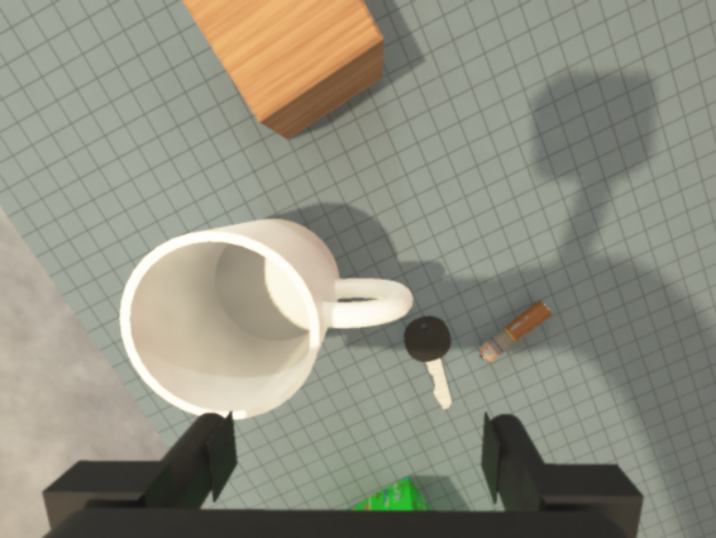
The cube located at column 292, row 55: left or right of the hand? Left, no doubt.
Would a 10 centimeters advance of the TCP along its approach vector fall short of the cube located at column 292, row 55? no
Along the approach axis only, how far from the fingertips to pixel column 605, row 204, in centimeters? Something like 11.3 centimeters.
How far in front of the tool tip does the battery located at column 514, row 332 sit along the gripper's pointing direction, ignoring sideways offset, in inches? 4.0 inches more.
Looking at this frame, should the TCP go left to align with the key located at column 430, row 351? no
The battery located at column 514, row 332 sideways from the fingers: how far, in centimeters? 7.8 centimeters to the right, more or less.
